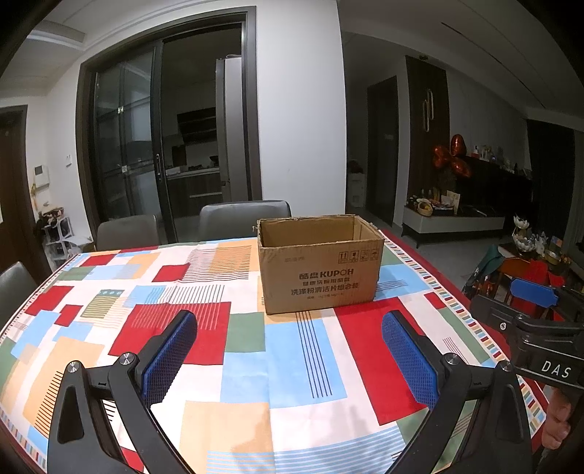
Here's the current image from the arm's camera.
Q1. How much distance separates the camera from the point at column 355, row 77? Roughly is fine.
A1. 9 ft

Q2. Say whether the point at column 341, row 84 is located less than 2 ft from the camera that shot this. Answer yes or no.
A2. no

Q3. Along the viewing direction, how far away is the point at column 168, row 83? Roughly is fine.
A3. 8 ft

